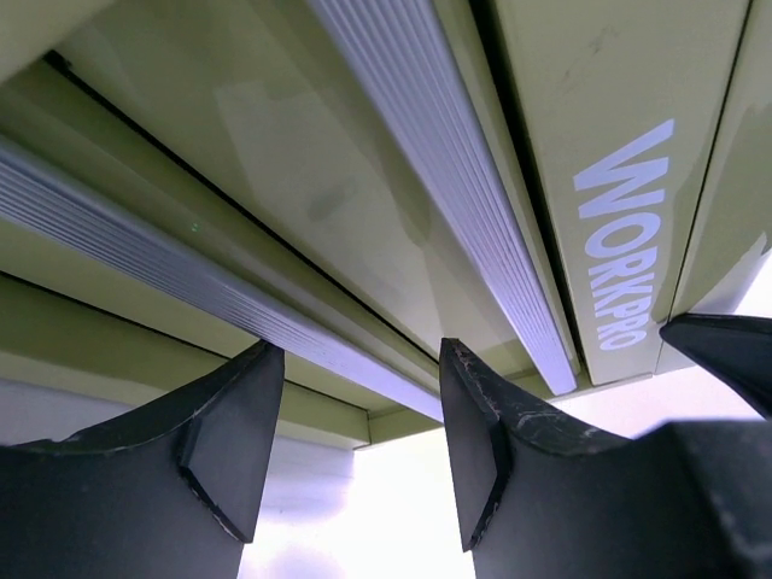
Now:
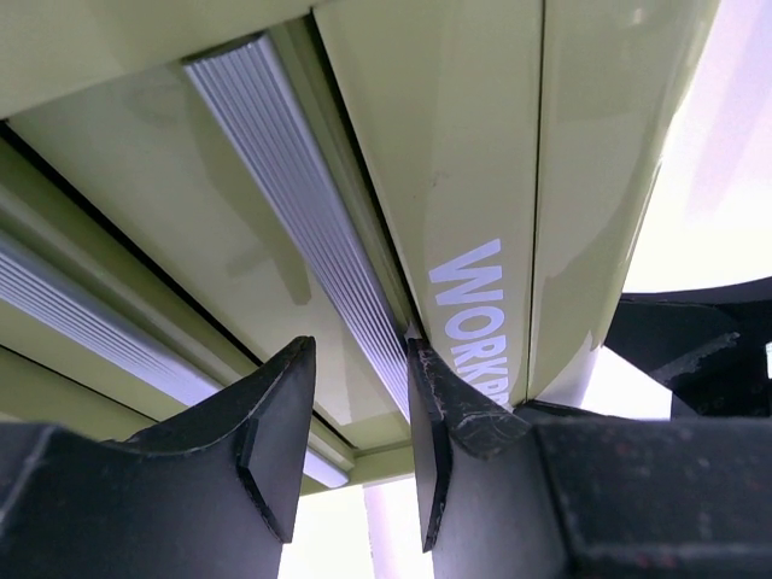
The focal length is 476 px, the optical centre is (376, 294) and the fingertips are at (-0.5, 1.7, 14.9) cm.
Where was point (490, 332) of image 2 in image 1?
[639, 245]
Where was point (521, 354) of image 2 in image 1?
[670, 267]
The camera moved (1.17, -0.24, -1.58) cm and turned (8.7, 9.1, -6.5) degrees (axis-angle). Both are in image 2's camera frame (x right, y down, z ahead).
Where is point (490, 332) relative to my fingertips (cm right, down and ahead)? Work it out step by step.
In image 1: (639, 245)
Lens distortion: small
Without the rotation = (639, 245) rotated by (-8.7, -9.1, 6.5) degrees = (547, 342)
Disparity in x = 547 − 490 = 57 px
Pixels from centre = 547 − 376 = 171 px
Depth = (focal length × move right − pixels from centre × move ahead) ÷ disparity = (476 × 1.17 − 171 × (-1.58)) ÷ 57 = (556.92 − (-270.18)) ÷ 57 = 827.1 ÷ 57 = 14.5 cm
Right of the camera = (x − centre x) × depth ÷ focal length = (490 − 376) × 14.5 ÷ 476 = 3.5 cm
Down from the camera = (y − centre y) × depth ÷ focal length = (332 − 294) × 14.5 ÷ 476 = 1.2 cm
Offset = (right, down, depth) − fingertips = (3.5, 1.2, 14.5) − (-0.5, 1.7, 14.9) = (4.0, -0.5, -0.4) cm
Would closing now pinch that exact spot? maybe
